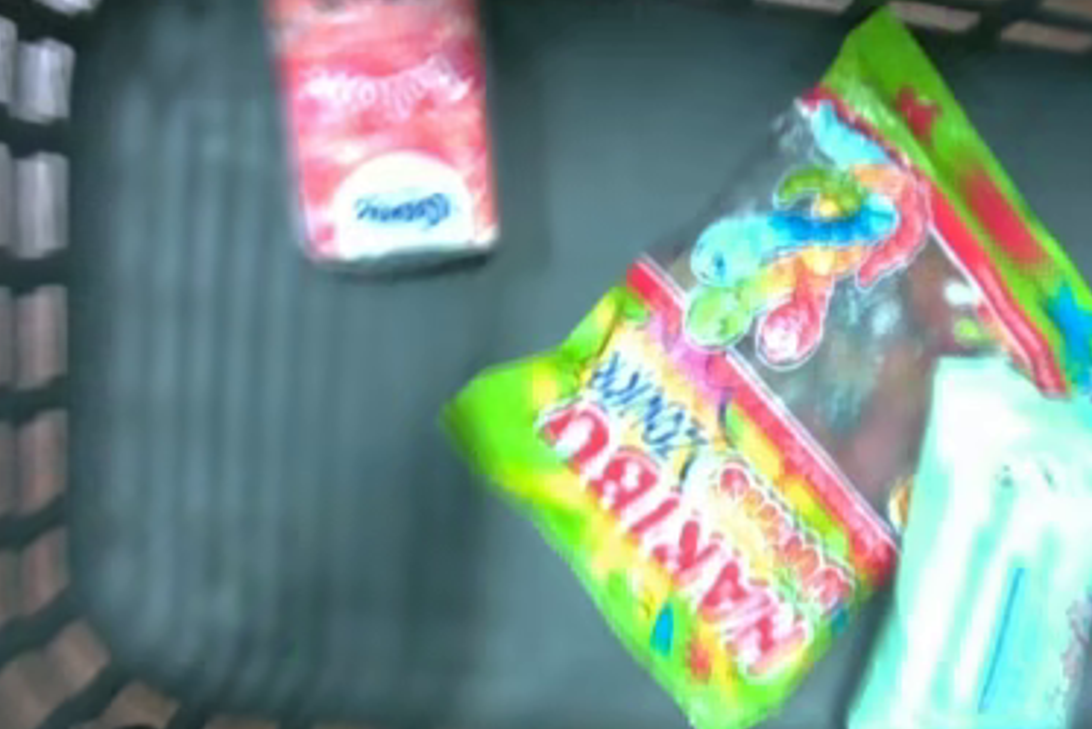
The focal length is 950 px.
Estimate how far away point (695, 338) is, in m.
0.266
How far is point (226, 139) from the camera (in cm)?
27.4
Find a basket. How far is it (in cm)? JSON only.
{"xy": [118, 513], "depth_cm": 28.8}
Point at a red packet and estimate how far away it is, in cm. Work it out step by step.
Pixel: (370, 24)
Edge pixels: (288, 127), (485, 98)
Span in the image = √((485 − 288)² + (127 − 98)²) = 199 px
True span ≈ 5.4 cm
Depth = focal length × true span / span in the image = 950 × 5.4 / 199 = 25.8 cm
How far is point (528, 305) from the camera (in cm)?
29.0
